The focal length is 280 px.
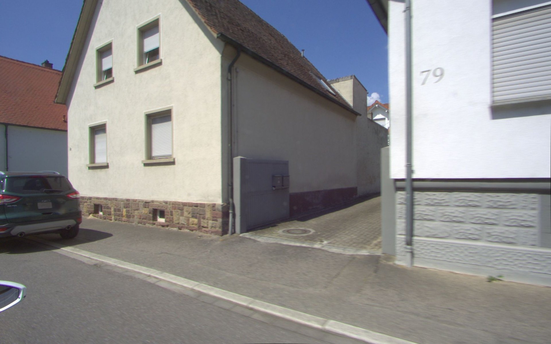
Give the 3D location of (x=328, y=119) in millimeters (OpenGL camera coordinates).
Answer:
(2281, 2413, -12263)

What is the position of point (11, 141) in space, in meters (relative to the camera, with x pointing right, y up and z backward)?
(-16.21, 2.12, -17.29)

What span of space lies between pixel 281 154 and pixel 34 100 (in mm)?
20115

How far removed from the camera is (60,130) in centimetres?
1908

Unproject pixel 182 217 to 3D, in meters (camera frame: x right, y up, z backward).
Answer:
(-2.55, -1.04, -7.67)

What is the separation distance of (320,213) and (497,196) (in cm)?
675

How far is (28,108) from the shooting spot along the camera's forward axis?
18.6 metres

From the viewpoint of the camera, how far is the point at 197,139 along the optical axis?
742 cm

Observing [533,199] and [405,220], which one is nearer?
[533,199]

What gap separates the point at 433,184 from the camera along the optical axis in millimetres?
4338

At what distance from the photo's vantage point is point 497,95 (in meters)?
3.98

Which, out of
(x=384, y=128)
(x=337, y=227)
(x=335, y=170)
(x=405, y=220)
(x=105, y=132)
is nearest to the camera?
(x=405, y=220)

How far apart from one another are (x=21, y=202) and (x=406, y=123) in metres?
7.35

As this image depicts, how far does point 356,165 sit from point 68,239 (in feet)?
42.1

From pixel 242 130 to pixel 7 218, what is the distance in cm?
530

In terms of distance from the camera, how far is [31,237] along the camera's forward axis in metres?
7.53

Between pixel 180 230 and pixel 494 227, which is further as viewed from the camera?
pixel 180 230

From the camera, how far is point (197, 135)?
24.2 ft

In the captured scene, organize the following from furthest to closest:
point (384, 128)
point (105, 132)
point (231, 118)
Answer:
point (384, 128) → point (105, 132) → point (231, 118)

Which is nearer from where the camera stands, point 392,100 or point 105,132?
point 392,100

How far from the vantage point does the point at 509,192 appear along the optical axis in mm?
3868

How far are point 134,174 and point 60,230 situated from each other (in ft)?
8.28

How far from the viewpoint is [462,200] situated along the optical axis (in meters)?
4.17
